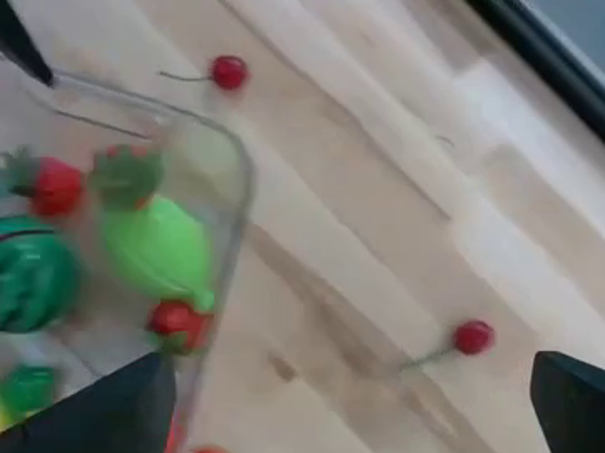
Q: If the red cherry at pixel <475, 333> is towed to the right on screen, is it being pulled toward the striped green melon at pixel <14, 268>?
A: no
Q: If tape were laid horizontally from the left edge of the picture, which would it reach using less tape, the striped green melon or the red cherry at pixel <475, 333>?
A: the striped green melon
